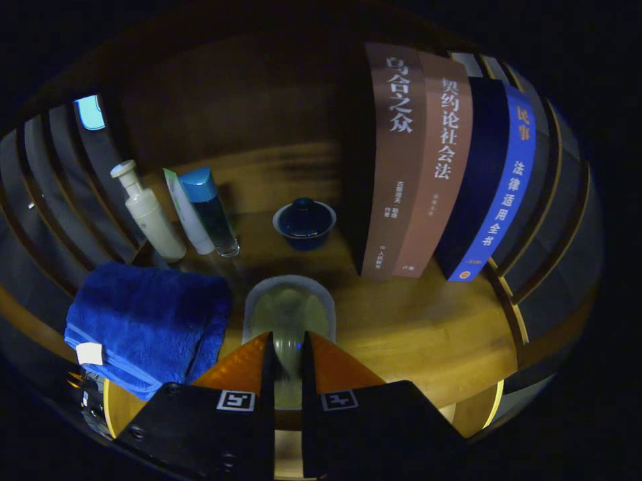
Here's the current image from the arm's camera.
**How far is the blue-capped bottle seen at [211, 212] away from the point at [473, 296]? (Unit: millimeters) Roughly is fine. Digits only.**
325

**How far away from the viewer does the point at [435, 253] sit? (Unit: millimeters) Roughly is fine. Digits only.**
259

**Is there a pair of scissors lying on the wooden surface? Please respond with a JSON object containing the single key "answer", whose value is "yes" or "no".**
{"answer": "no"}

**Find the distance between the point at [177, 357] and the camera. (Unit: millimeters) Roughly is fine. Digits only.**
117

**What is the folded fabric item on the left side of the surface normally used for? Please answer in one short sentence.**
It is normally used for drying the body, the hands or other wet things.

**What's the z-distance of the white pump bottle seen at [150, 215] from the camera? (Unit: millimeters) Roughly is fine. Digits only.**
208

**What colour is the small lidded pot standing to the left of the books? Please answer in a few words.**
Dark blue.

